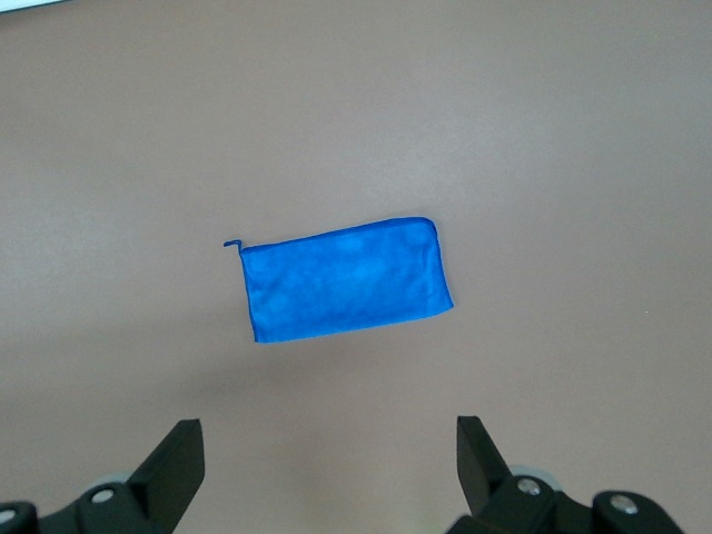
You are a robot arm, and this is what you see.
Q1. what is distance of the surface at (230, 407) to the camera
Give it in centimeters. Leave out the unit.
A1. 66.8

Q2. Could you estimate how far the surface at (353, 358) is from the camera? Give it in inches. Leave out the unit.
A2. 25.8

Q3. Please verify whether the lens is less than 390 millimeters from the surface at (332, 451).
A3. No

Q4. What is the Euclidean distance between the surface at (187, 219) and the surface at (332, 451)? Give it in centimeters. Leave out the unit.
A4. 41.8

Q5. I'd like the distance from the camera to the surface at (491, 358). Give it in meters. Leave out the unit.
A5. 0.648

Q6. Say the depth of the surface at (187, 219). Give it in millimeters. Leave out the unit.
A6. 638

